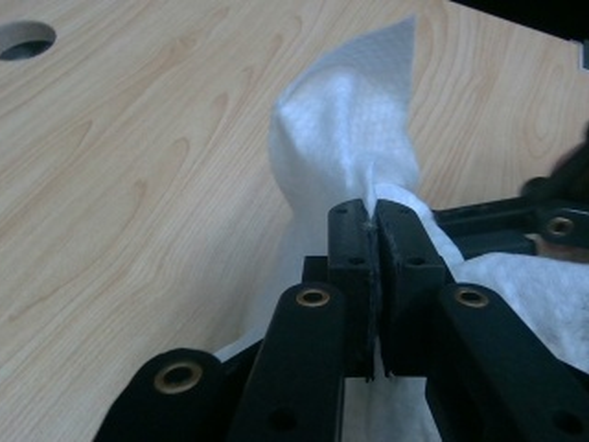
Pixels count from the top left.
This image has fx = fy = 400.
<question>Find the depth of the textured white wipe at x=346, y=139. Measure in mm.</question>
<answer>The depth is 130mm.</answer>
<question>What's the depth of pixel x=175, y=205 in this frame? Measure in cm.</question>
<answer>Looks like 24.4cm.</answer>
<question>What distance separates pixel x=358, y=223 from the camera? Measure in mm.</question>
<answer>Somewhere near 96mm.</answer>
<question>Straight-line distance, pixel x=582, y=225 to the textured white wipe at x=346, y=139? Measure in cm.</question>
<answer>roughly 8.7cm</answer>
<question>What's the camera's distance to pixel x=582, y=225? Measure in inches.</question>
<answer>Its depth is about 5.1in.</answer>
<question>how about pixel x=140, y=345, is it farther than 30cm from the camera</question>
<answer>no</answer>
